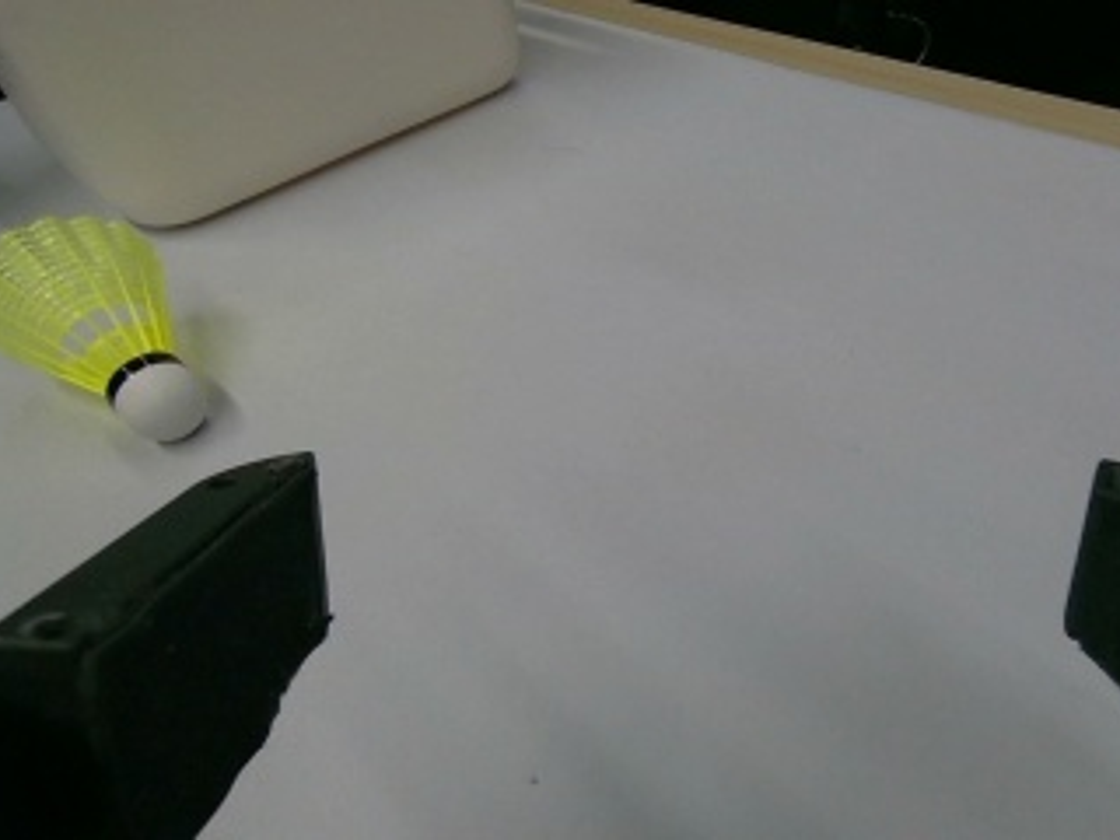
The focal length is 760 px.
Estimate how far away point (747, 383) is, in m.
0.255
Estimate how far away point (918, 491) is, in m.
0.215
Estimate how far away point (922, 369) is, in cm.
25.1
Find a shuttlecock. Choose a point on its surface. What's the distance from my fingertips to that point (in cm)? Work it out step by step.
Where the fingertips would meet: pixel (678, 464), depth ≈ 11.2 cm
Shuttlecock: pixel (64, 306), depth ≈ 25.3 cm
Forward = object depth - fingertip depth = 25.3 - 11.2 = 14.1 cm
Right of the fingertips ≈ -19.4 cm
Down from the fingertips ≈ -4.4 cm
Total distance = sqrt(forward^2 + right^2 + down^2) = sqrt(14.1^2 + (-19.4)^2 + (-4.4)^2) = 24.4 cm
